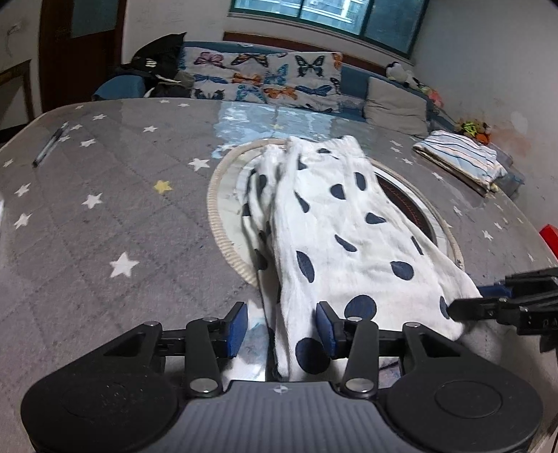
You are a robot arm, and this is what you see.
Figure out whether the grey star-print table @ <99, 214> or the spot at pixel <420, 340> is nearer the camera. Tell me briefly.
The spot at pixel <420, 340>, by the look of it.

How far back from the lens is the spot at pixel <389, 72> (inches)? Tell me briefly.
About 76.2 inches.

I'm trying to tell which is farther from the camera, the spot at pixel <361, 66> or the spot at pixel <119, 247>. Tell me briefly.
the spot at pixel <361, 66>

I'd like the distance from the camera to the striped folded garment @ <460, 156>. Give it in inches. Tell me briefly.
Somewhere near 19.3 inches.

